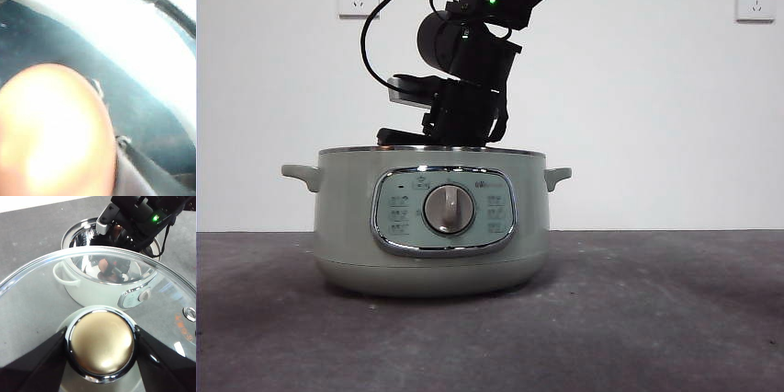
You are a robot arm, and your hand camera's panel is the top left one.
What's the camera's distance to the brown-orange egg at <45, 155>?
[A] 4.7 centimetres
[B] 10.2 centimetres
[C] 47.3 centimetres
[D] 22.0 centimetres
[B]
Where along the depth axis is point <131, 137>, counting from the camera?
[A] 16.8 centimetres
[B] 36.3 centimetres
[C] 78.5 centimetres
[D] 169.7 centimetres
[A]
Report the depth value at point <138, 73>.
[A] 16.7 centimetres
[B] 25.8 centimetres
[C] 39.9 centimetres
[A]
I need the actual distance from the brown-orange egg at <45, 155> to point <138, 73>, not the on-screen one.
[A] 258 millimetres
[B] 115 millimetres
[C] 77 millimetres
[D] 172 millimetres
[C]
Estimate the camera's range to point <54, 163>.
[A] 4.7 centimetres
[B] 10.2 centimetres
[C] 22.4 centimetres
[B]
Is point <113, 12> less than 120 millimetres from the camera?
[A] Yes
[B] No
[B]
